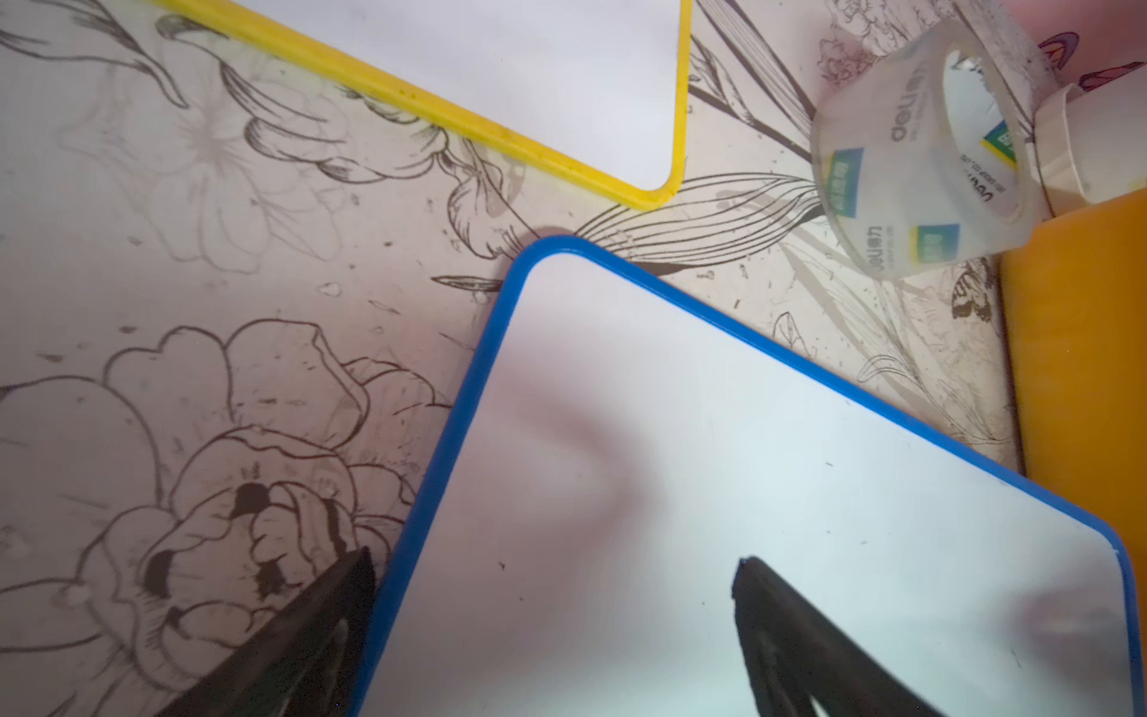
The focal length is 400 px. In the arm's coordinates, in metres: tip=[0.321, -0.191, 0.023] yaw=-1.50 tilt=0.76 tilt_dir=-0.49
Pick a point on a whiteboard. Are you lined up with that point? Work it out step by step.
Whiteboard: pixel (651, 449)
Where the gripper would land if it went straight down: (527, 557)
Offset right in the image ≈ 0.042 m
Offset up in the image ≈ 0.026 m
Image right, in the arm's axes = (cos(yaw), sin(yaw)) = (cos(-1.50), sin(-1.50)) = (0.071, -0.997)
Image up, in the arm's axes = (-sin(yaw), cos(yaw)) = (0.997, 0.071)
Move = offset right × image right + offset up × image up = 0.042 × (0.071, -0.997) + 0.026 × (0.997, 0.071) = (0.029, -0.040) m
Goal = tip + move = (0.321, -0.191) + (0.029, -0.040) = (0.350, -0.231) m
Length of the move = √(0.029² + (-0.040)²) = 0.049 m
Lined up (within 0.02 m)? 0.049 ≥ 0.02, so no
